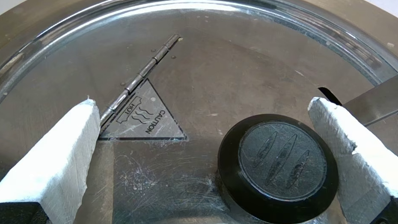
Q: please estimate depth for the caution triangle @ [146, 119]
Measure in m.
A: ~0.132 meters
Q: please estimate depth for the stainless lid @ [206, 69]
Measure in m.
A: ~0.152 meters
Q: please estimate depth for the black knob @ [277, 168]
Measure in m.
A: ~0.098 meters
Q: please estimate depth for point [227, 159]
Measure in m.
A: ~0.102 meters
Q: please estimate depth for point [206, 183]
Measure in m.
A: ~0.116 meters
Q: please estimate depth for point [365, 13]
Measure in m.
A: ~0.180 meters
